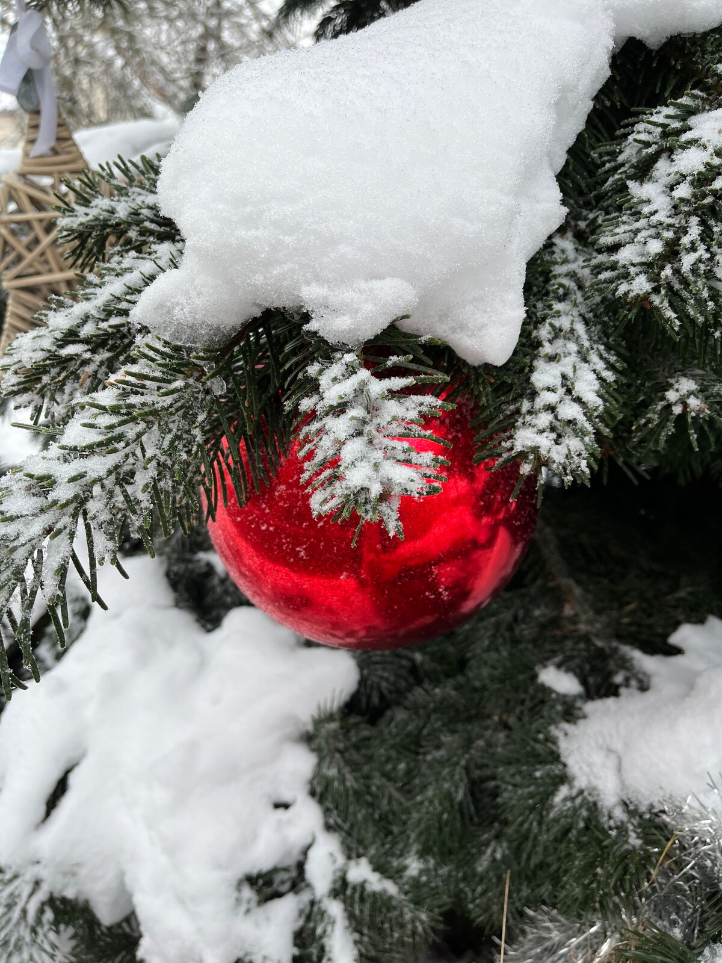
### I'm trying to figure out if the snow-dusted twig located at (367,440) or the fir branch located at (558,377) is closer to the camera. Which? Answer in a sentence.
When the snow-dusted twig located at (367,440) and the fir branch located at (558,377) are compared by distance to the camera, the closer is the snow-dusted twig.

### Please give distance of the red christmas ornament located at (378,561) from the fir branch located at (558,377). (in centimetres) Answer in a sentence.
From the red christmas ornament located at (378,561) to the fir branch located at (558,377) it is 9.7 cm.

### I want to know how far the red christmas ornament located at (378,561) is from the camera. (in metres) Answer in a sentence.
Looking through the camera, the red christmas ornament located at (378,561) is about 0.316 m away.

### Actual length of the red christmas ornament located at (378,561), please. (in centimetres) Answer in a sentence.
Measured end to end, the red christmas ornament located at (378,561) is approximately 12.3 cm.

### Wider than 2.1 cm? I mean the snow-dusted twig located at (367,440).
yes

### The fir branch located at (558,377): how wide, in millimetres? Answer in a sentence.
A gripper closing on the fir branch located at (558,377) needs an opening of about 39 mm.

